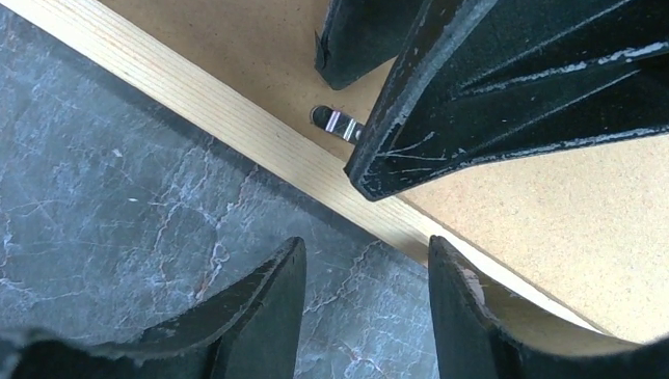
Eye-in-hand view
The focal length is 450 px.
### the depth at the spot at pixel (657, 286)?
The spot at pixel (657, 286) appears at a camera distance of 7.1 in.

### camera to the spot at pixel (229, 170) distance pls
The z-distance from the camera to the spot at pixel (229, 170) is 6.2 in.

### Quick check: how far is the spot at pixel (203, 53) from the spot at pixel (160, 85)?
As the crow flies, the spot at pixel (203, 53) to the spot at pixel (160, 85) is 0.7 in.

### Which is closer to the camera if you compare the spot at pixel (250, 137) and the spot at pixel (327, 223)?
For the spot at pixel (250, 137) versus the spot at pixel (327, 223), closer to the camera is the spot at pixel (250, 137).

